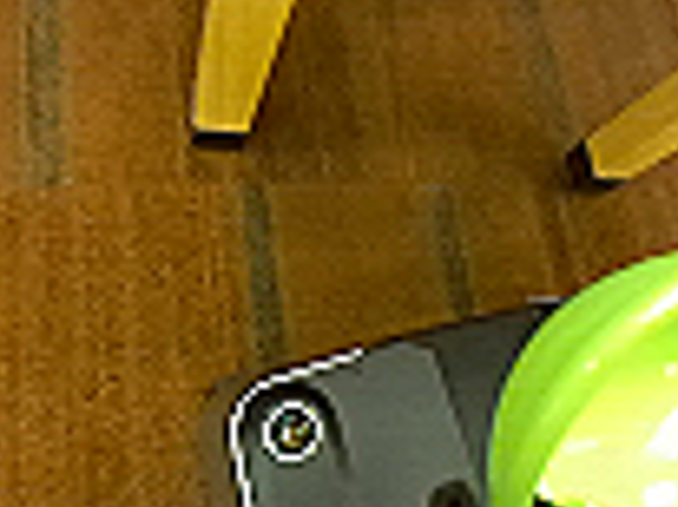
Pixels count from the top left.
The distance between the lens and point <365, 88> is 106 centimeters.
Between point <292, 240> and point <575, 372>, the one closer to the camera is point <575, 372>.
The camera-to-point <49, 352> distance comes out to 81 centimeters.
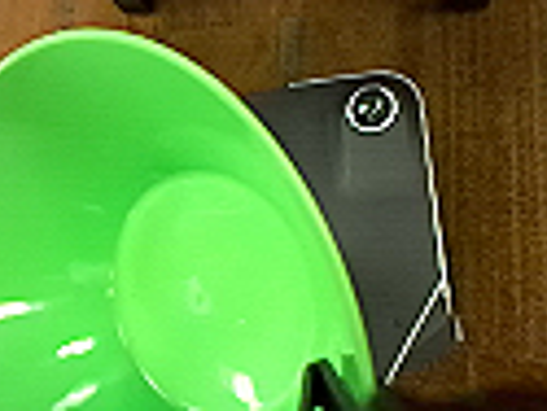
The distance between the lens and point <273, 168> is 13 centimeters.
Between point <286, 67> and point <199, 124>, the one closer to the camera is point <199, 124>.
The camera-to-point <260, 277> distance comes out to 16 centimeters.
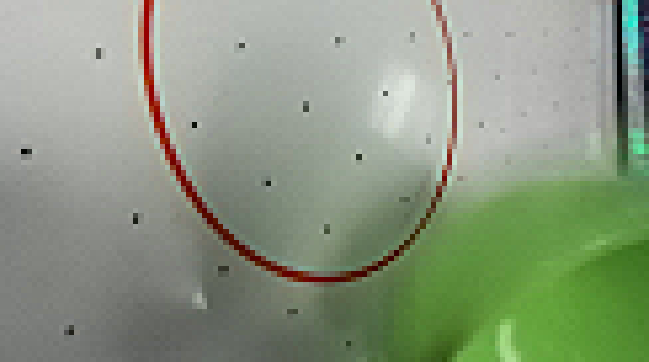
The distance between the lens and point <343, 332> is 15 centimeters.
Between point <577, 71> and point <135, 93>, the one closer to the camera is point <135, 93>.
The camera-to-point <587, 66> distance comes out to 28 centimeters.
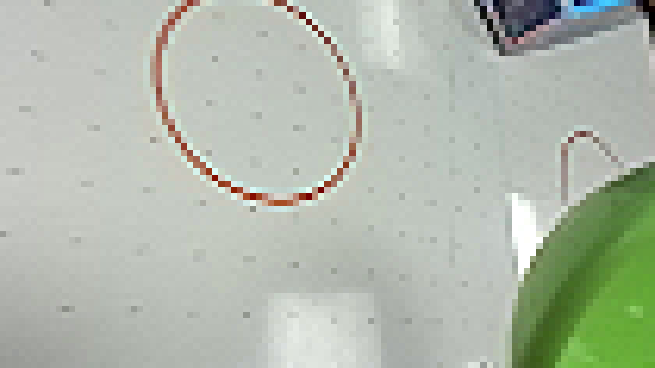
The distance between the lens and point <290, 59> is 34 centimeters.
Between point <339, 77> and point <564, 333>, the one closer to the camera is point <564, 333>.
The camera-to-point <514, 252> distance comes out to 41 centimeters.
